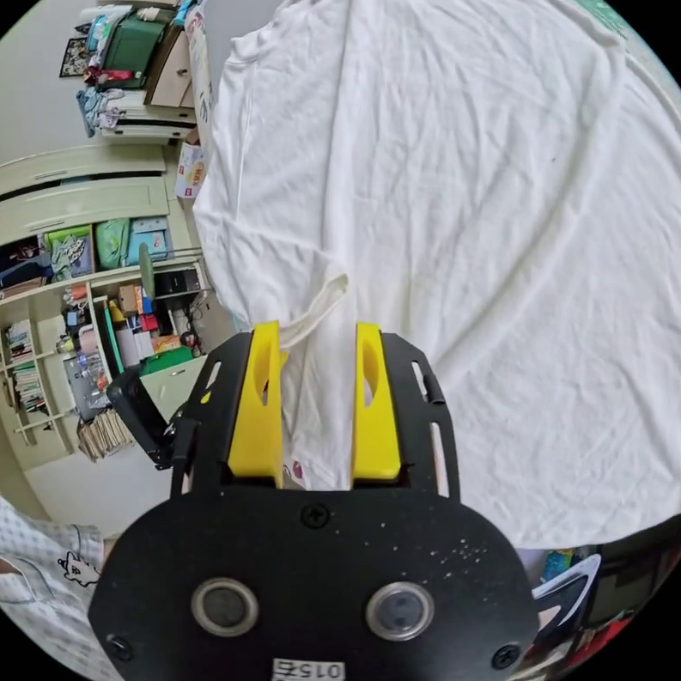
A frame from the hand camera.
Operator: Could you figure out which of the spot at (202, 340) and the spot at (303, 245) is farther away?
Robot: the spot at (202, 340)
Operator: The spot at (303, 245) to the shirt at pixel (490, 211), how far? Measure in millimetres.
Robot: 171 mm
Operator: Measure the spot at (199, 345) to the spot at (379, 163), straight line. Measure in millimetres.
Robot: 2238 mm
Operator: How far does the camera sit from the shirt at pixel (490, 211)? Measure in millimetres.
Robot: 130 mm
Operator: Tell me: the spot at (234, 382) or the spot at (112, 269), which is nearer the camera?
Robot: the spot at (234, 382)
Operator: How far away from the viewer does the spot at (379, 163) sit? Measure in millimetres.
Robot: 162 mm
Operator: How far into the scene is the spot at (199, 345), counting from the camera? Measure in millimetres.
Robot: 1970 mm
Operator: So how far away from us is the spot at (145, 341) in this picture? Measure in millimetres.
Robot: 1479 mm
